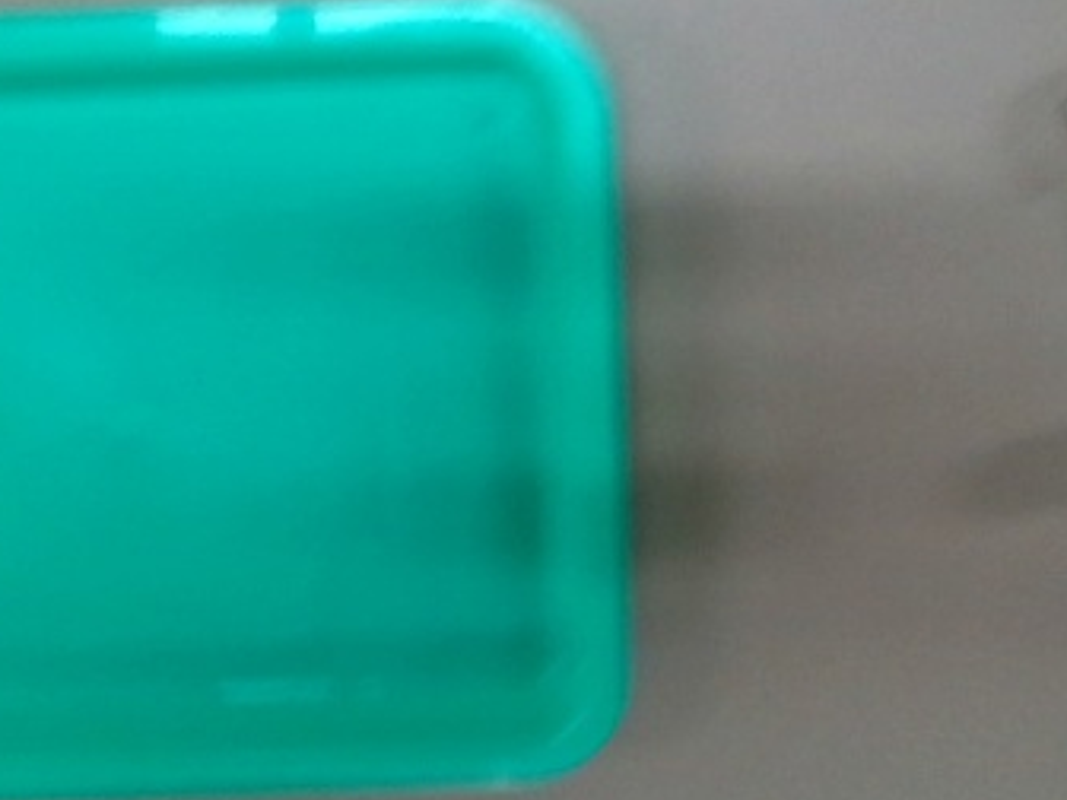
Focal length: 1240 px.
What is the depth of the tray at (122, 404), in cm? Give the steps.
Real size ≈ 27.1 cm
Opposite edges: (76, 15), (101, 798)
Apparent size = √((101 - 76)² + (798 - 15)²) = 783 px
Distance from the camera = focal length × real size / apparent size = 1240 × 27.1 / 783 = 42.9 cm
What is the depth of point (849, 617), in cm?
45.6
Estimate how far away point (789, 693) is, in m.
0.47
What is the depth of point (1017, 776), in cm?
48.1
